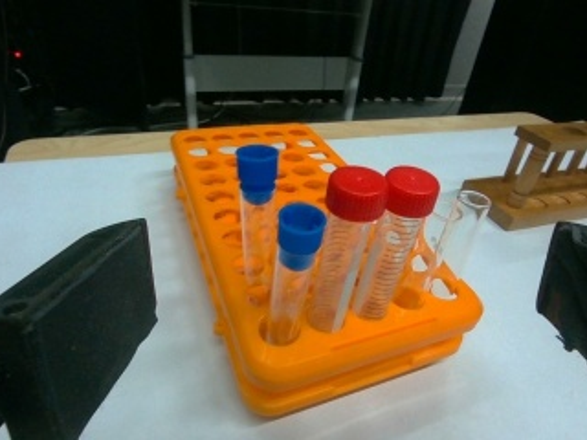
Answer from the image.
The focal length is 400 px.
i wonder if the red cap located at <354, 198> is wider than 0.8cm
(yes/no)
yes
Which is at less depth: the red cap located at <354, 198> or the orange rack located at <298, 374>? Tell me briefly.
The closer one is the red cap.
How broad is the blue cap located at <257, 156>? I need it in centimetres. Tell me briefly.
1.4cm
From end to end, how long is the blue cap located at <257, 156>? I need it in centimetres. Tell me briefly.
It's 2.2cm long.
Which is closer to where the photo was taken from, the wooden rack located at <569, 184> or the blue cap located at <257, 156>? Tell me briefly.
The blue cap is in front.
How far does the orange rack located at <298, 374> sit from the red cap located at <354, 198>? I need it in centimetres. Tell me briefly.
Best guess: 8.0cm.
